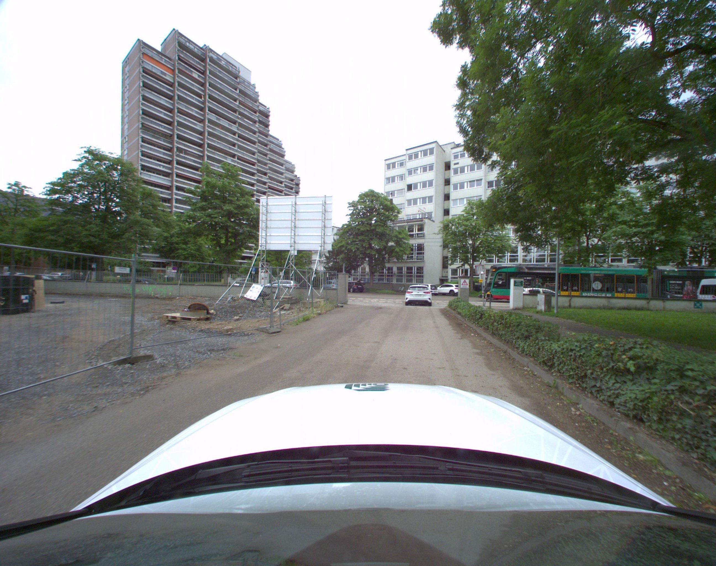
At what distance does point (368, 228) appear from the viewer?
111 ft

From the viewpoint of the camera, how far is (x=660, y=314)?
500 inches

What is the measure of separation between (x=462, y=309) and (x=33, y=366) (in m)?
12.1

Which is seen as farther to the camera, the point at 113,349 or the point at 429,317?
the point at 429,317

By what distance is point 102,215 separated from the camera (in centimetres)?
2553

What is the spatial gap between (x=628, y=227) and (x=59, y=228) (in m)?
44.5

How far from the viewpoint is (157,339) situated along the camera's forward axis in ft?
22.4

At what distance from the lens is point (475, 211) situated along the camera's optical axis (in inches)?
271

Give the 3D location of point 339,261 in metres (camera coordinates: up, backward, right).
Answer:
(3.09, -42.94, -3.74)

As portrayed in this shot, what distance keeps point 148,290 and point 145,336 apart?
1603cm

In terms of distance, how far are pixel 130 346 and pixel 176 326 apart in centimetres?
238

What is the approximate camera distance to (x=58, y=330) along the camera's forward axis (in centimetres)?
754

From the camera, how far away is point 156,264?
190 ft

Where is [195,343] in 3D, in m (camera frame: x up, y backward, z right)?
(-1.50, -6.51, -4.06)

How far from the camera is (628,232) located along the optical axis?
725 inches

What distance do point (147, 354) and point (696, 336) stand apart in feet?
41.4

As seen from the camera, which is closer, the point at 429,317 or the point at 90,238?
the point at 429,317

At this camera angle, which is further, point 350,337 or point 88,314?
point 88,314

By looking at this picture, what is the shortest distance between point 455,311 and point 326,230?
30.8 ft

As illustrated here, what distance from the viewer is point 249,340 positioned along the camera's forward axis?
272 inches

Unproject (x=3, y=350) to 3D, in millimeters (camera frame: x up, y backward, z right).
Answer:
(-1424, -5621, -7543)

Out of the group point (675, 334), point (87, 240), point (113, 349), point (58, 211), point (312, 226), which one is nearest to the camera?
point (113, 349)

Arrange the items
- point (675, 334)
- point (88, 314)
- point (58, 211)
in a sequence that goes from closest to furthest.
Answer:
point (675, 334), point (88, 314), point (58, 211)
